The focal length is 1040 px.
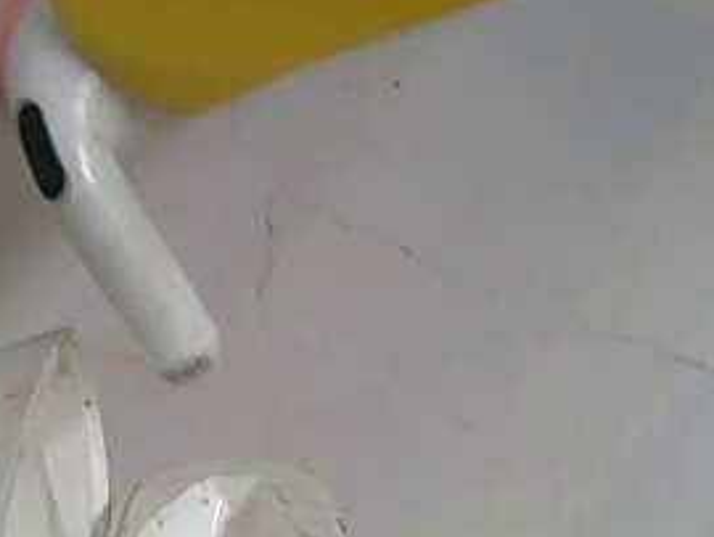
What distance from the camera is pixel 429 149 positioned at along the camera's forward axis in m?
0.295

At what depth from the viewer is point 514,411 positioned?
9.19 inches

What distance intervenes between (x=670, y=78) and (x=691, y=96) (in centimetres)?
1.1

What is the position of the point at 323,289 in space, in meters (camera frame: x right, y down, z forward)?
(-0.008, 0.005, 0.242)

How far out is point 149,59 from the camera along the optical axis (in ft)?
0.238

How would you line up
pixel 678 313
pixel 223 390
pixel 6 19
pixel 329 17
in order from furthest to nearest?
1. pixel 678 313
2. pixel 6 19
3. pixel 223 390
4. pixel 329 17

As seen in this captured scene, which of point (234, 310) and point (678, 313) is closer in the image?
point (234, 310)

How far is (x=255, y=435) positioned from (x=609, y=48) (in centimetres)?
22.2

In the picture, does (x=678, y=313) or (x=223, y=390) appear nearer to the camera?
(x=223, y=390)

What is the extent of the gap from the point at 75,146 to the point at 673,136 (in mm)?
292

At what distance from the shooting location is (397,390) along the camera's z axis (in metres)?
0.227

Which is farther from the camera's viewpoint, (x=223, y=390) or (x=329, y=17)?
(x=223, y=390)

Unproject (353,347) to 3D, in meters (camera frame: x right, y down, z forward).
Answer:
(-0.001, 0.018, 0.232)

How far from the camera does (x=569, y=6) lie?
0.384m

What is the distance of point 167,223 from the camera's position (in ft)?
0.792

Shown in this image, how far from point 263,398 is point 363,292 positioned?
0.044 m

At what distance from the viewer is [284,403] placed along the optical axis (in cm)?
21.4

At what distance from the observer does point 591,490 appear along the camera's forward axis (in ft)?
0.735

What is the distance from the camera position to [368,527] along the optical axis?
199 millimetres

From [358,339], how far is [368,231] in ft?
0.123

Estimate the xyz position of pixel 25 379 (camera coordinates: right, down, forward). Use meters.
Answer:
(-0.024, 0.008, 0.073)

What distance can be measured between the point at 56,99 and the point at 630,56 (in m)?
0.322

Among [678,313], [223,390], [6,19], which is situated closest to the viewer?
[223,390]
